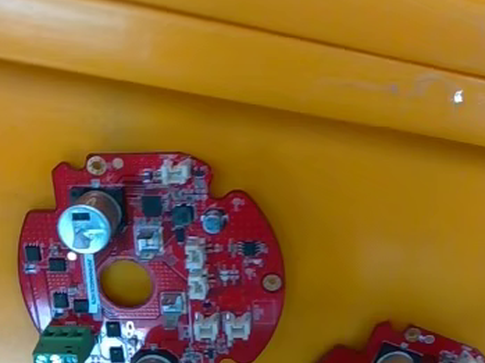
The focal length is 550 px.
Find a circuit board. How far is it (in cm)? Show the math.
Location: (211, 278)
Edge pixels: (20, 276), (284, 276)
Apparent size = 284 - 20 = 264 px
Real size ~ 9.1 cm
Depth = focal length * real size / apparent size = 550 * 9.1 / 264 = 19.0 cm
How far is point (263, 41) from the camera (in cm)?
11.3
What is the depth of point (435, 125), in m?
0.12
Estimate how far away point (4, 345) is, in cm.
19.9
